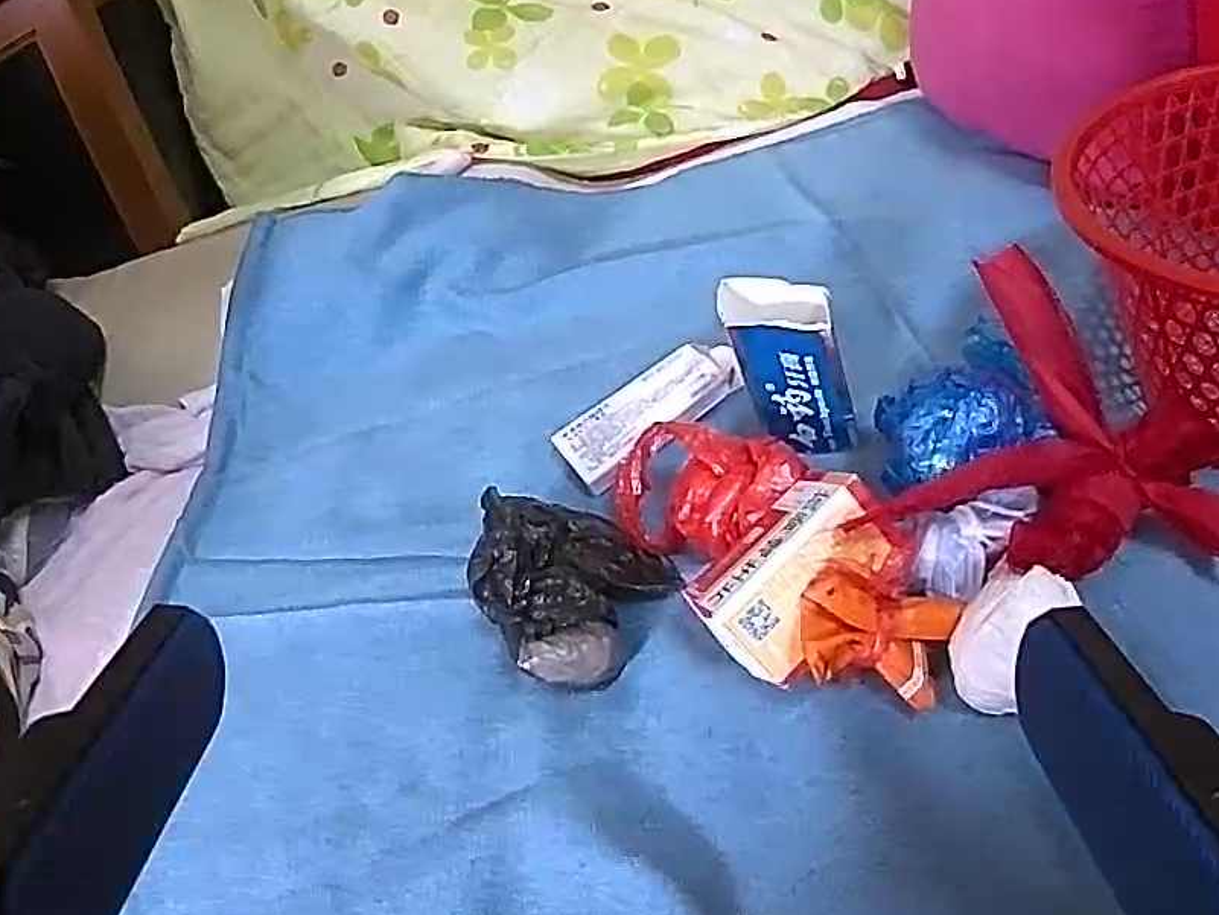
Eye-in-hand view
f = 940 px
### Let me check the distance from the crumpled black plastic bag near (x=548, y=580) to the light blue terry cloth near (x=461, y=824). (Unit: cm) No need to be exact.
12 cm

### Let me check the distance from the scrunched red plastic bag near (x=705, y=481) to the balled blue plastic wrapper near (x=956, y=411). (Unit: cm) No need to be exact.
12 cm

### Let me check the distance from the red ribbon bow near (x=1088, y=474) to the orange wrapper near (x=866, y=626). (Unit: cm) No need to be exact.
12 cm

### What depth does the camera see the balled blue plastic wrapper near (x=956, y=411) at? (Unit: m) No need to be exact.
0.40 m

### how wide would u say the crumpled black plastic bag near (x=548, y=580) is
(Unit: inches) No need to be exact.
3 in

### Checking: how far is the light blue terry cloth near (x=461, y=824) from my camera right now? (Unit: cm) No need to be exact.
36 cm

